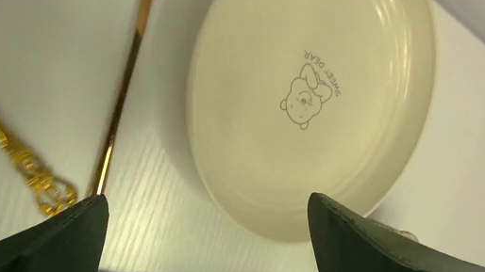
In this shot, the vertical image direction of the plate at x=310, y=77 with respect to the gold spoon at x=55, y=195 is up.
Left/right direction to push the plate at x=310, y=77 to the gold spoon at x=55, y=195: left.
